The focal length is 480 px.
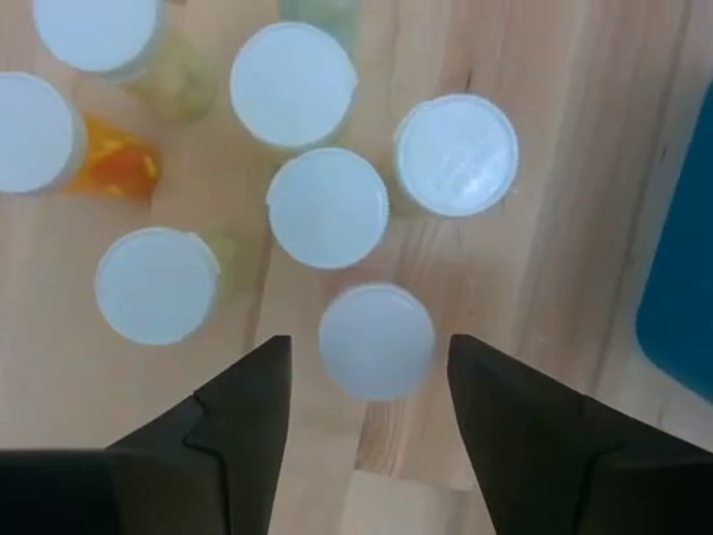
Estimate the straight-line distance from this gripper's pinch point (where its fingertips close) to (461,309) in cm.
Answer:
6.9

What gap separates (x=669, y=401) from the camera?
7.00 inches

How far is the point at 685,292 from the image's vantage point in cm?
14.9

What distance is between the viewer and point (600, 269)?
173 mm

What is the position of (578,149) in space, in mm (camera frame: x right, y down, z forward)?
(76, -40, 169)

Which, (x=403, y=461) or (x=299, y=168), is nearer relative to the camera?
(x=299, y=168)

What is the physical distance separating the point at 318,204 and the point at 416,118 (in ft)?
0.093

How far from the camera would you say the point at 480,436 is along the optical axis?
9.0 centimetres

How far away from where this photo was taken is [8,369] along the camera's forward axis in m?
0.163

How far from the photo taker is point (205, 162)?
0.533ft

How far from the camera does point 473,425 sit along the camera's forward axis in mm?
94

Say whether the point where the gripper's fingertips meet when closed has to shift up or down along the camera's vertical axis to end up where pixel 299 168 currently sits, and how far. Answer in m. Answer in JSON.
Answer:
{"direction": "up", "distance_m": 0.040}

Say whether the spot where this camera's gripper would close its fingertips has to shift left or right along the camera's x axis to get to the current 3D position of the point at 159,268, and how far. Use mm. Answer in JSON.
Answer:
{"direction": "left", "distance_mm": 47}

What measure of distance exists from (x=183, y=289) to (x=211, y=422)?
0.046m

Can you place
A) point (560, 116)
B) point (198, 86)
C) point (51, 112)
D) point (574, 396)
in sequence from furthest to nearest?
point (560, 116) → point (198, 86) → point (51, 112) → point (574, 396)

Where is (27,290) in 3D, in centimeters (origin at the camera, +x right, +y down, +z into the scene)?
(-11.5, 0.8, 16.2)

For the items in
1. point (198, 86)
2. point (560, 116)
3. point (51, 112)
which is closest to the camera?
point (51, 112)

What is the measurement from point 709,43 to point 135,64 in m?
0.182

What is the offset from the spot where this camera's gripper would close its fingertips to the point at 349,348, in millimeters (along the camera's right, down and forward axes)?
(-6, -1, -3)

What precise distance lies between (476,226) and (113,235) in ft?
0.411

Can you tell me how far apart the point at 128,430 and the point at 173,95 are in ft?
0.380

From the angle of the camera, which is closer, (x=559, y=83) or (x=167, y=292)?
(x=167, y=292)

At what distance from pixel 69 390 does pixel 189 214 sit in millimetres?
76

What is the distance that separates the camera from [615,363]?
0.576ft

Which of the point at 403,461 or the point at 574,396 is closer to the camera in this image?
the point at 574,396

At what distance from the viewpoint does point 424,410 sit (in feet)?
0.566

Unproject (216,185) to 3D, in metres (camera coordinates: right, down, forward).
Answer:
(-0.048, -0.028, 0.163)
